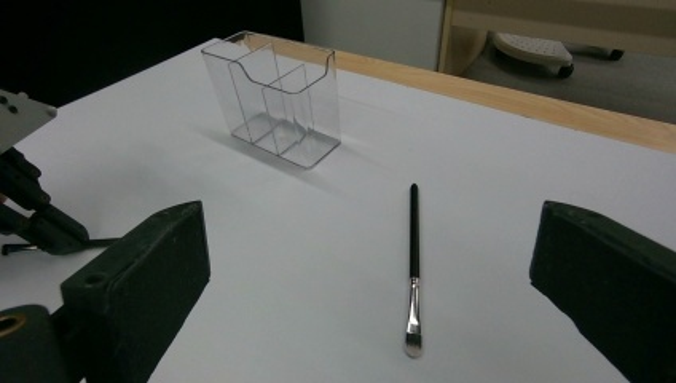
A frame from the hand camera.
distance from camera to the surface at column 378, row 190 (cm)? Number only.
32.5
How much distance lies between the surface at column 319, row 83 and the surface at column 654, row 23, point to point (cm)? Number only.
129.7
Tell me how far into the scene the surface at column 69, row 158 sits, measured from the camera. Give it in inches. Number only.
15.7
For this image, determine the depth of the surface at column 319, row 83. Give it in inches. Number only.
12.2
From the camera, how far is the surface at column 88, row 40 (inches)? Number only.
38.3
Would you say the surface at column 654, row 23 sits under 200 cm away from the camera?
Yes.
